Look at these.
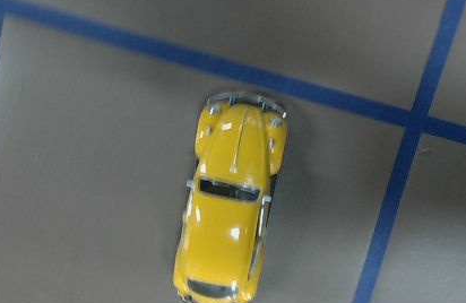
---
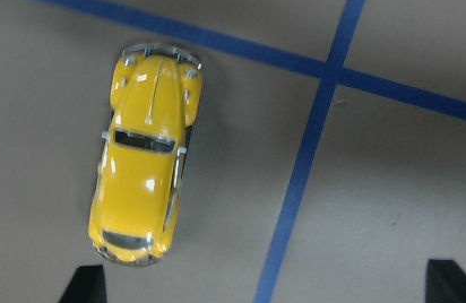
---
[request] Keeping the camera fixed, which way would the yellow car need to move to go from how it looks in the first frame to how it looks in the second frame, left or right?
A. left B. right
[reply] A. left
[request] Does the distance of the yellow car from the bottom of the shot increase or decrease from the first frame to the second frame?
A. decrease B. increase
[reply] B. increase
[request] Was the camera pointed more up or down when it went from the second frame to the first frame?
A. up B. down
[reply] A. up
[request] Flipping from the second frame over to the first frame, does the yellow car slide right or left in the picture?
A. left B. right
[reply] B. right
